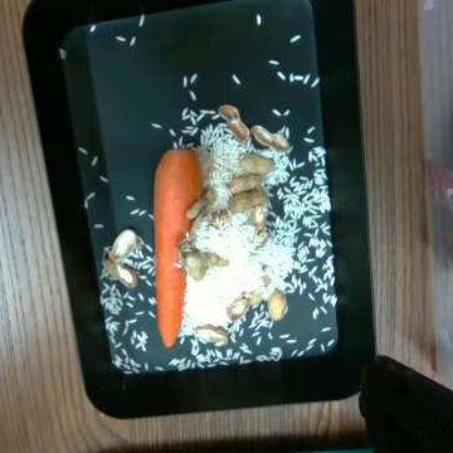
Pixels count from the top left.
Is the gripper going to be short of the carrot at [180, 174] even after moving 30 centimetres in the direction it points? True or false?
False
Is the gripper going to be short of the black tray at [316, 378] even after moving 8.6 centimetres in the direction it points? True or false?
True
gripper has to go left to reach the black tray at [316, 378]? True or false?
False
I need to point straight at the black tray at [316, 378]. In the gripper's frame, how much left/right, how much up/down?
Right by 10.5 centimetres / down by 15.2 centimetres
